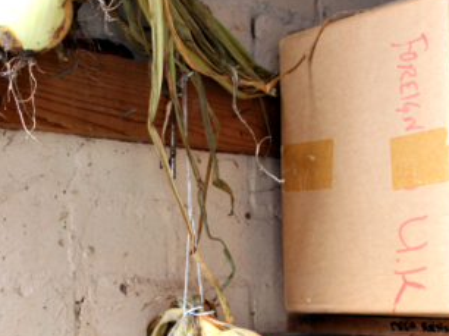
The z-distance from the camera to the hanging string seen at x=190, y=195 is 910 millimetres.
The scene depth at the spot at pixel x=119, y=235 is 946 millimetres.
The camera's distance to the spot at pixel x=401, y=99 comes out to 922 millimetres.
